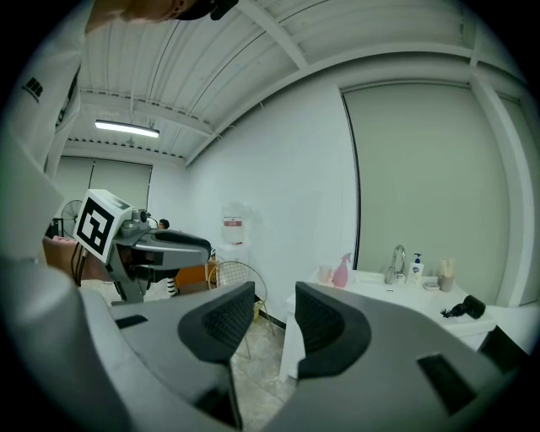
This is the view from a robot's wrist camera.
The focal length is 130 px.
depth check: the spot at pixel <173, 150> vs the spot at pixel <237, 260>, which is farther the spot at pixel <173, 150>
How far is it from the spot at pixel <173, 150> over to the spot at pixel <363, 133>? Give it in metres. 4.2 m
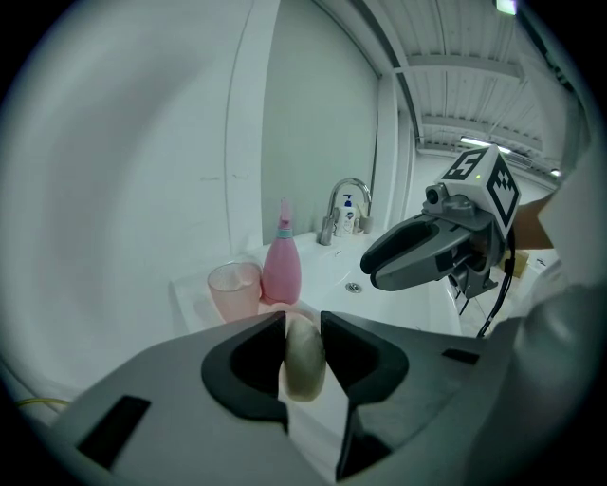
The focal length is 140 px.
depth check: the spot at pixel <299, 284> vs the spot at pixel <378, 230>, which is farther the spot at pixel <378, 230>
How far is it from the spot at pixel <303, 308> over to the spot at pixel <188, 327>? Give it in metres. 0.2 m
